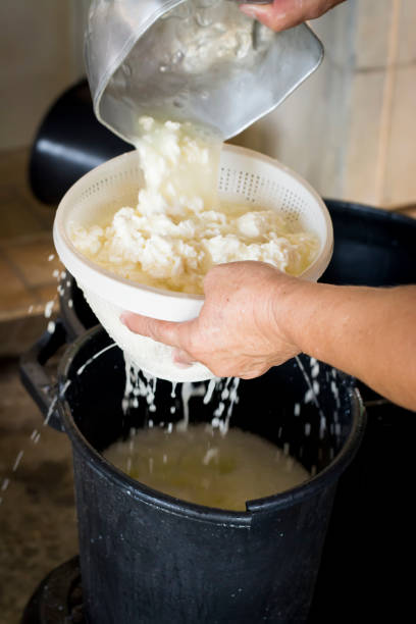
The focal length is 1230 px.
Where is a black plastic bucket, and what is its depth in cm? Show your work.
Position in the image: (69, 145)
Edge pixels: (41, 201), (89, 89)
Size in the image = √((89 - 41)² + (201 - 89)²) = 122 px
Physical size ≈ 19.6 cm
Depth = focal length × physical size / size in the image = 1230 × 19.6 / 122 = 197.6 cm
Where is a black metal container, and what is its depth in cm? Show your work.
Position in the image: (188, 536)
Edge pixels: (32, 393), (325, 530)
Size in the image = √((325 - 32)² + (530 - 393)²) = 323 px
Physical size ≈ 31.7 cm
Depth = focal length × physical size / size in the image = 1230 × 31.7 / 323 = 120.7 cm
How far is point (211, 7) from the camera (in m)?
1.191
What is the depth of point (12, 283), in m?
2.084
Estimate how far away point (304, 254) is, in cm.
120.3
